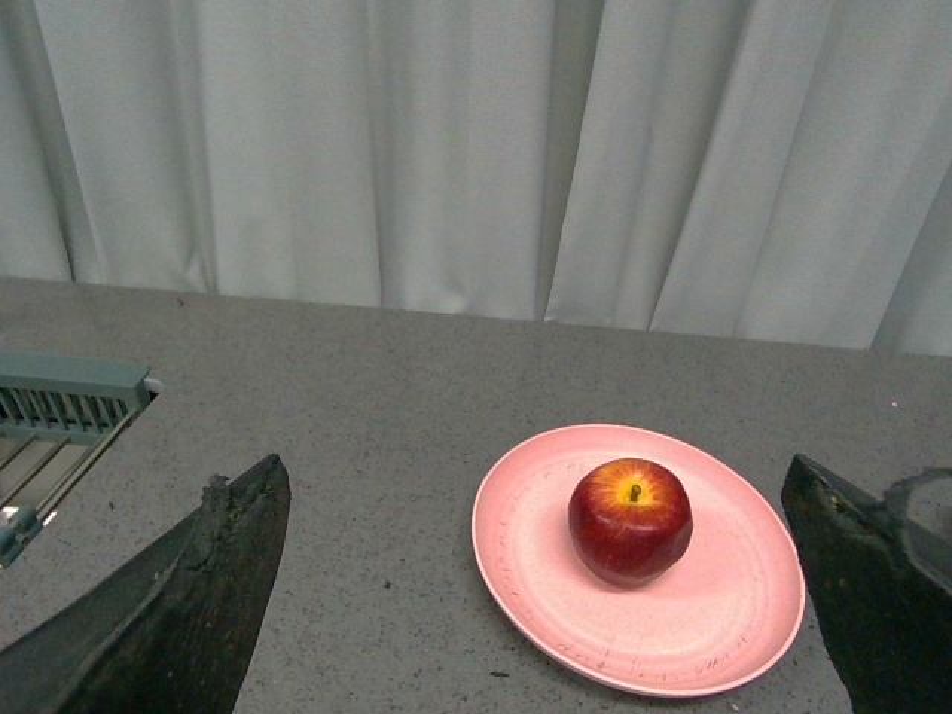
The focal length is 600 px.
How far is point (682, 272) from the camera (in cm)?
66.5
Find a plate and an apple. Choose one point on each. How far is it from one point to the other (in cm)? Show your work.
Plate: at (714, 597), depth: about 40.1 cm
Apple: at (628, 518), depth: about 37.1 cm
Difference across the image: about 9.1 cm
Depth difference = 40.1 - 37.1 = 3.0 cm
Distance = sqrt(difference across the image^2 + depth difference^2) = sqrt(9.1^2 + 3.0^2) = 9.6 cm
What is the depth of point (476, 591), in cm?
40.4
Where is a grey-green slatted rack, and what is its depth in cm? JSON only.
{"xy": [67, 409], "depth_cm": 61.0}
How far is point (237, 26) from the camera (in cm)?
58.0
